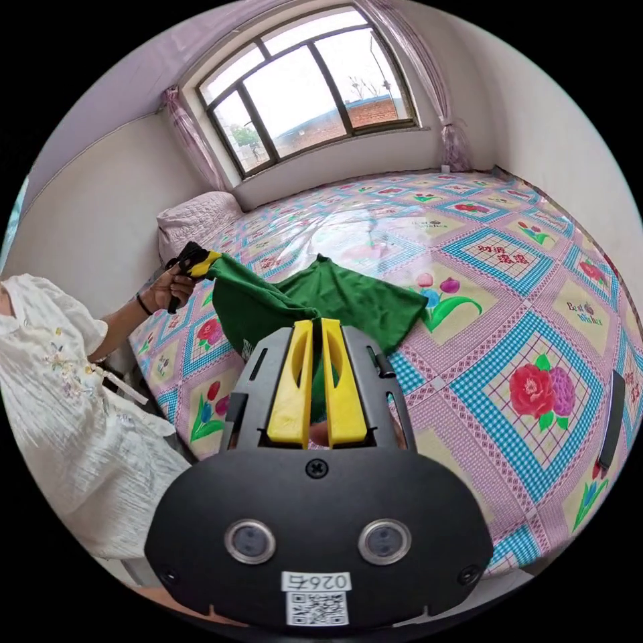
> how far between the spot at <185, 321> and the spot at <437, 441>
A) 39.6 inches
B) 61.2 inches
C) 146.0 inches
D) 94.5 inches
A
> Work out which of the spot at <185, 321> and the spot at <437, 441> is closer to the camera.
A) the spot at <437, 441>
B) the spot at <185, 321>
A
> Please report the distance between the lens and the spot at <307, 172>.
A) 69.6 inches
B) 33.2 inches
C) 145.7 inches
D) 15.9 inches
A
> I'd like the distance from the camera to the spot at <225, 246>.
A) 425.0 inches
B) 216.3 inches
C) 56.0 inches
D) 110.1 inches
C
